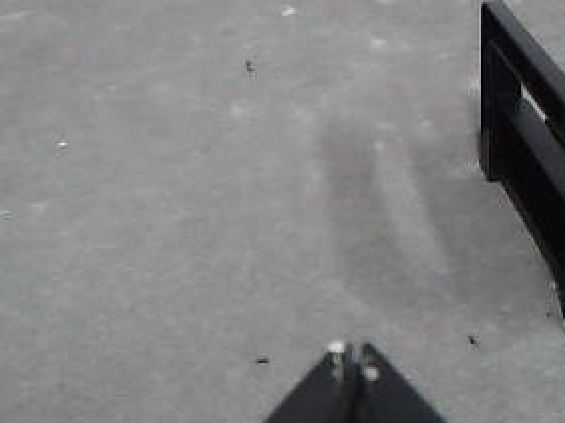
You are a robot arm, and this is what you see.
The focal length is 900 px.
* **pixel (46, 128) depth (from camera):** 47 centimetres
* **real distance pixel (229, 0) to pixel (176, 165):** 21 centimetres
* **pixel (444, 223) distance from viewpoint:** 36 centimetres
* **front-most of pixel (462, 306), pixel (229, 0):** pixel (462, 306)
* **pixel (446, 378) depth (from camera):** 29 centimetres
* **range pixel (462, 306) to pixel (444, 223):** 5 centimetres
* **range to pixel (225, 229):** 38 centimetres
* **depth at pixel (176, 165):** 42 centimetres
